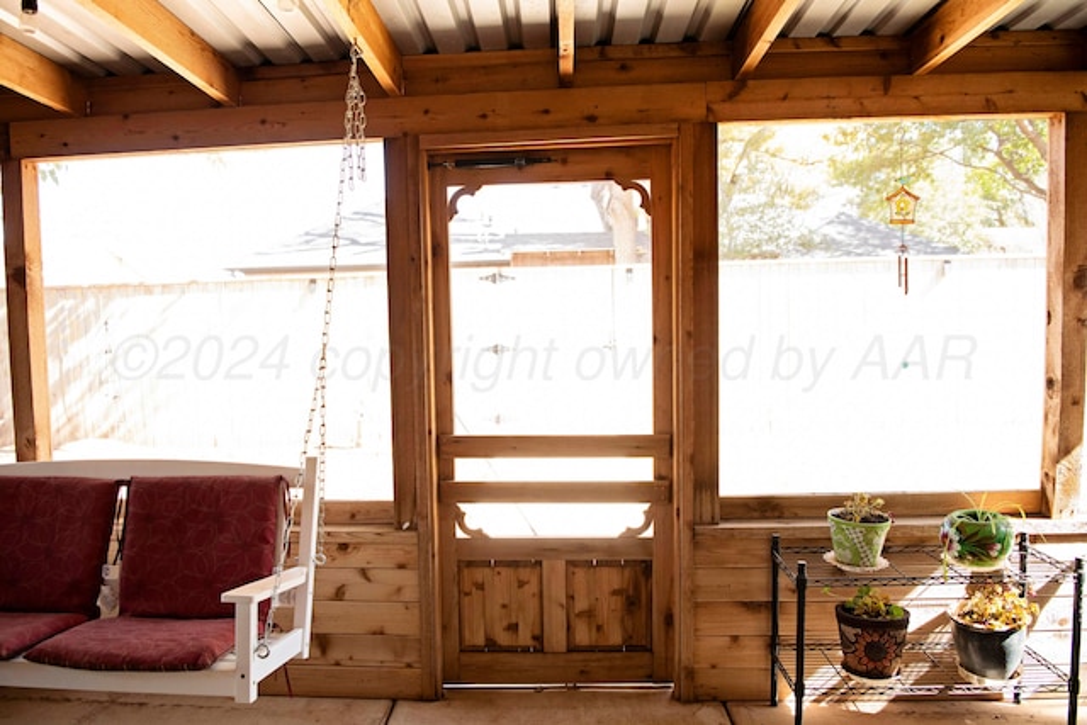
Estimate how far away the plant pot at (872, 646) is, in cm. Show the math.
Opposite edges: (837, 604), (896, 675)
Actual size ≈ 31.5 cm
Apparent size = sqrt((896 - 837)^2 + (675 - 604)^2) = 92 px
Focal length ≈ 660 px
Distance = focal length * actual size / apparent size = 660 * 31.5 / 92 = 226.0 cm
